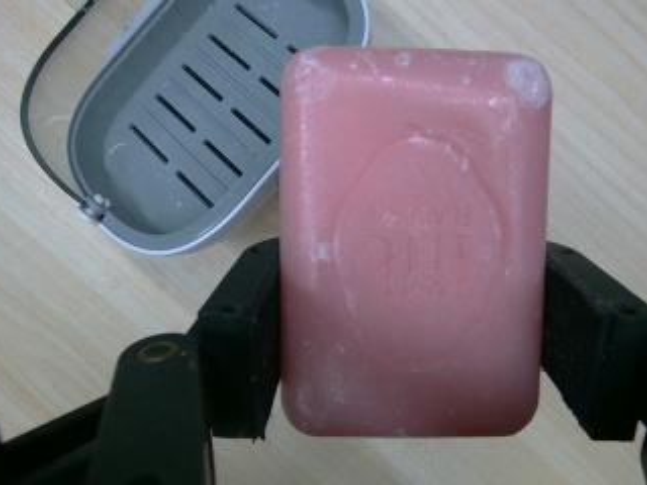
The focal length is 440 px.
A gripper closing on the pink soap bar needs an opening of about 1.9 inches.
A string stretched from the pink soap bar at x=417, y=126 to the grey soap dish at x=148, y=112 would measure 5.6 inches.
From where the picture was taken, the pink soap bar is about 3.1 inches away.
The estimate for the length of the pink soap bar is 2.8 inches.
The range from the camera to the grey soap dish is 7.0 inches.
